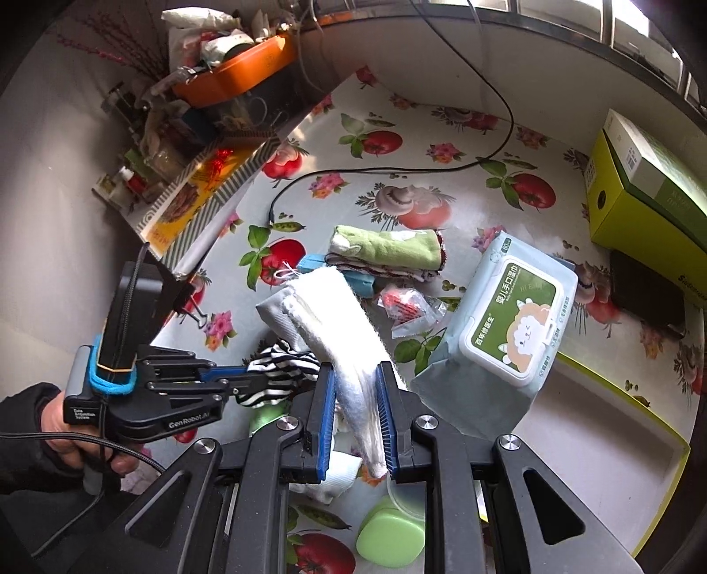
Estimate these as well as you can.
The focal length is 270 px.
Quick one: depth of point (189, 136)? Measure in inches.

about 20.6 in

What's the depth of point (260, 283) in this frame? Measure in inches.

about 13.2 in

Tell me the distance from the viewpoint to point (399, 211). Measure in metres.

about 0.324 m

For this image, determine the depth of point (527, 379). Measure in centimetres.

about 15.7 cm

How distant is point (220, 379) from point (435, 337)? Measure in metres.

about 0.200 m

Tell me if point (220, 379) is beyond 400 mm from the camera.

no

